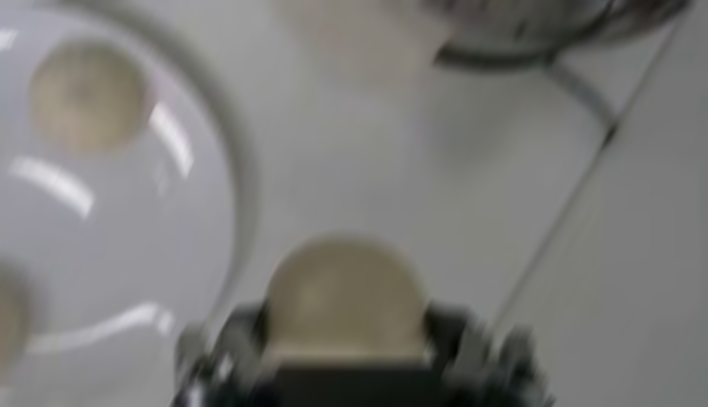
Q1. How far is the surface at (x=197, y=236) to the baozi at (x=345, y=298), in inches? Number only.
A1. 8.8

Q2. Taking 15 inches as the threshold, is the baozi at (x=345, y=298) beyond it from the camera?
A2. Nope.

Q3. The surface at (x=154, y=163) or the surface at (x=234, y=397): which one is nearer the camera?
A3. surface at (x=234, y=397)

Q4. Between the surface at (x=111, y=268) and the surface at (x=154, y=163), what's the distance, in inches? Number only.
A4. 3.8

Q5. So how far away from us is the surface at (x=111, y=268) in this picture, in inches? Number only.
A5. 15.7

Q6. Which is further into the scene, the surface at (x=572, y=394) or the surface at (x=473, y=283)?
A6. surface at (x=473, y=283)

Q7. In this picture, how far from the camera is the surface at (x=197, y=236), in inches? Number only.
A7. 16.0

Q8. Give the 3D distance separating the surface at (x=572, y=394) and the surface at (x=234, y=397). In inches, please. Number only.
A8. 14.5

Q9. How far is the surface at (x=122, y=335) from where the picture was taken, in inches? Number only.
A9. 16.0

